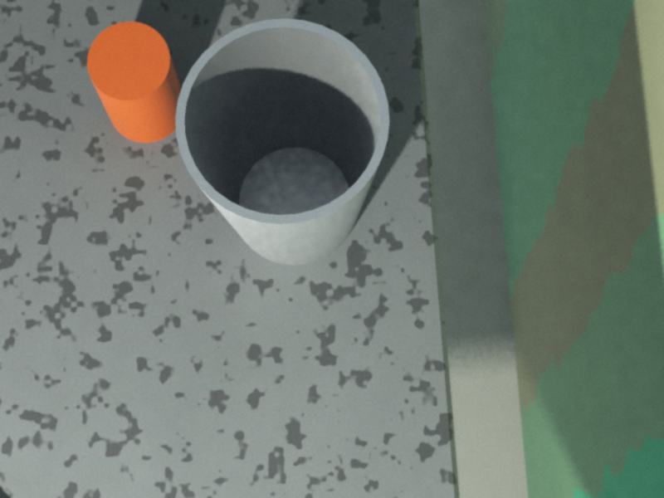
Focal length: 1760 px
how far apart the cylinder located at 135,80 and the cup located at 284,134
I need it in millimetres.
Approximately 65 mm.
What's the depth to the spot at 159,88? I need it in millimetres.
Approximately 637 mm.
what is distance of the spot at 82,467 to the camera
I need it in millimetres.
Approximately 660 mm.
